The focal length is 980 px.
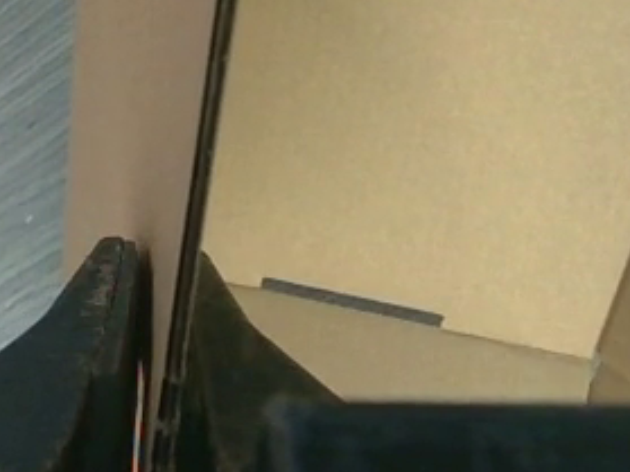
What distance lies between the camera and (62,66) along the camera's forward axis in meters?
0.259

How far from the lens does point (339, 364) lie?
11.06 inches

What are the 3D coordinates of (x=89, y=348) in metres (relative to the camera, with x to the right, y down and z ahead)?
(-0.022, 0.011, 0.096)

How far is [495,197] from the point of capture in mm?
249

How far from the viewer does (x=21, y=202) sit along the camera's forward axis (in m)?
0.284

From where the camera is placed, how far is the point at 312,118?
0.241 metres

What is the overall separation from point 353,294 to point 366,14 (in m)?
0.079

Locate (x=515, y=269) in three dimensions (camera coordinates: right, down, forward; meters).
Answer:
(0.049, 0.008, 0.260)

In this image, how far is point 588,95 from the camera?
0.764ft

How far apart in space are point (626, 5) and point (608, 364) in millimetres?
100

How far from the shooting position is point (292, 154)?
24.7 cm

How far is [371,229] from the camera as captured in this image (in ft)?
0.843

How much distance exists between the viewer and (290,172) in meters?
0.250

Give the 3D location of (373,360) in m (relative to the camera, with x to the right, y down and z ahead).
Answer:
(0.015, 0.034, 0.280)

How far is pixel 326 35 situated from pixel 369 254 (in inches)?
2.42

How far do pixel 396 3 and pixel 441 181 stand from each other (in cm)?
4.8

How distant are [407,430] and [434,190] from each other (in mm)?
216
